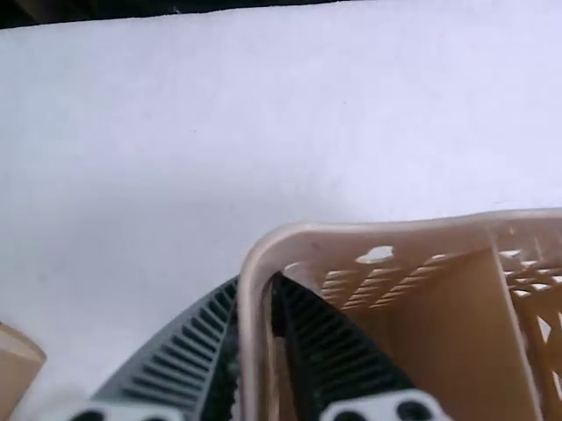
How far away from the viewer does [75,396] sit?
0.244 meters

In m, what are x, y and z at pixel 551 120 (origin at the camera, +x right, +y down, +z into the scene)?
(0.207, -0.070, 0.303)

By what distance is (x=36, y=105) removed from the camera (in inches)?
11.18

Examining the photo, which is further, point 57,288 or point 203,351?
point 57,288

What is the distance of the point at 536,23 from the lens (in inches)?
12.71

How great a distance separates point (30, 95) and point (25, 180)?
65 mm

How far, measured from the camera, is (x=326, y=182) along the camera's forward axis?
0.282 meters

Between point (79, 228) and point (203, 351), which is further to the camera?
point (79, 228)

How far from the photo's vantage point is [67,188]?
27.1 cm

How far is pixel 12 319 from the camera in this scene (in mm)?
250

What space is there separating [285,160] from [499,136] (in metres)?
0.161

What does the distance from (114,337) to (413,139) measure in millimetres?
246

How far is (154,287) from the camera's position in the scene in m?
0.259

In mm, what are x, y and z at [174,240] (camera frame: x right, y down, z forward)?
(-72, 19, 267)

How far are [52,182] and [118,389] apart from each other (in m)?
0.232

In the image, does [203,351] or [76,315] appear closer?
[203,351]

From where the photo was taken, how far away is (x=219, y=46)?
30.3cm

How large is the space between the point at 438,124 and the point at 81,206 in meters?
0.261

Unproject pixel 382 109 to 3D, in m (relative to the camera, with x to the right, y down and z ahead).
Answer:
(0.076, -0.077, 0.298)

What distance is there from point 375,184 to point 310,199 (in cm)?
4.8

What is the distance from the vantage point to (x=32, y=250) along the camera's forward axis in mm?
260
